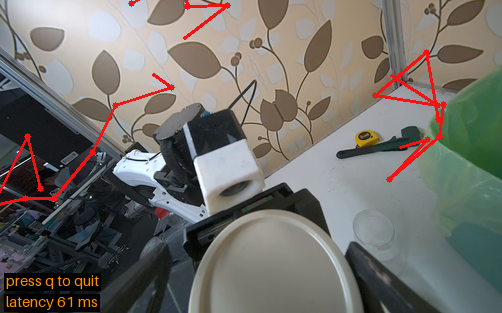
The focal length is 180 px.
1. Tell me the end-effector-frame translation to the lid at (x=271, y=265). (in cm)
0.8 to the right; 0.1 down; 0.6 back
